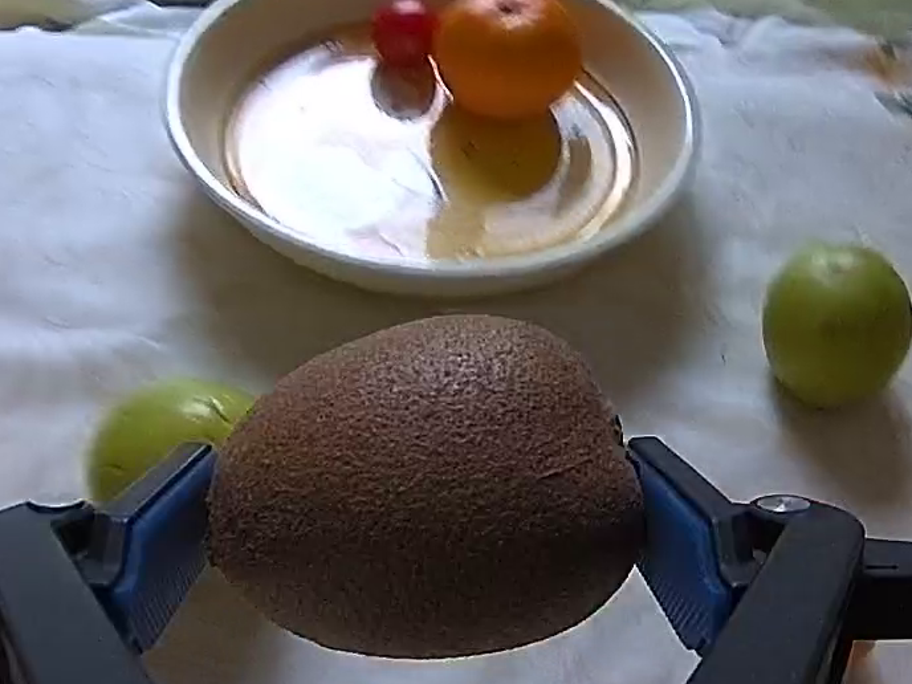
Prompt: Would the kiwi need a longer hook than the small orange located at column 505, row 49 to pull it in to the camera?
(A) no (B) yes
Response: A

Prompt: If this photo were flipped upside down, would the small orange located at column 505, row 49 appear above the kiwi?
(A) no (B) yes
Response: A

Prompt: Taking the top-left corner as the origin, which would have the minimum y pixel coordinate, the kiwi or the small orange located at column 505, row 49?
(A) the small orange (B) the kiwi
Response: A

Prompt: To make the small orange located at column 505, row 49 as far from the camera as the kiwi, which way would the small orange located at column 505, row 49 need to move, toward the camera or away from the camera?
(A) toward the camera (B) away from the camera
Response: A

